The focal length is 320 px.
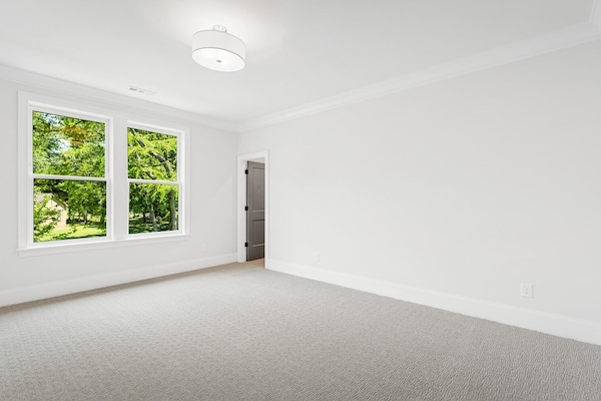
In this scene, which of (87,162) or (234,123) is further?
(234,123)

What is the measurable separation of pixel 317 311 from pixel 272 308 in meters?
0.51

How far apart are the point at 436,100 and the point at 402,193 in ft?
3.80

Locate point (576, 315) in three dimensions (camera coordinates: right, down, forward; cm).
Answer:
(246, 103, 285)

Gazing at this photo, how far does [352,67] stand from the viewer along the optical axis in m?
3.64

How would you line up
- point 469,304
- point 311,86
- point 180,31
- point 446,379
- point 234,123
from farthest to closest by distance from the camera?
point 234,123 → point 311,86 → point 469,304 → point 180,31 → point 446,379

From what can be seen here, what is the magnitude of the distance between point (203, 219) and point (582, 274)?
17.0ft

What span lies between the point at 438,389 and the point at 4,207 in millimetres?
4829

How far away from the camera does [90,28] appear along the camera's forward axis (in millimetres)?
2797

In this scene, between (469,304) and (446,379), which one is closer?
(446,379)

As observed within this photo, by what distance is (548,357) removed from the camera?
252 centimetres

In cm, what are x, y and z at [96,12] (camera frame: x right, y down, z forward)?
(-166, -153, 257)

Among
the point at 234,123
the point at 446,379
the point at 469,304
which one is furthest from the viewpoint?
the point at 234,123

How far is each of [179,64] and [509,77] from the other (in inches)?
137

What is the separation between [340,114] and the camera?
15.3 feet

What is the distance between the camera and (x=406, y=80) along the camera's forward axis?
389 cm

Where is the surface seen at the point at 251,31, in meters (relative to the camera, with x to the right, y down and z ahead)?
(-0.44, -1.52, 2.85)

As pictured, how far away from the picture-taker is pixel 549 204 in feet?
9.80

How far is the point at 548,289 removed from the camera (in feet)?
9.82

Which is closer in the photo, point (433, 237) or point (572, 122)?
point (572, 122)

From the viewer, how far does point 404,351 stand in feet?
8.60

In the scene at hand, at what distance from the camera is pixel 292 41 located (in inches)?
120

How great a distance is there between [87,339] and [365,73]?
3.98 m
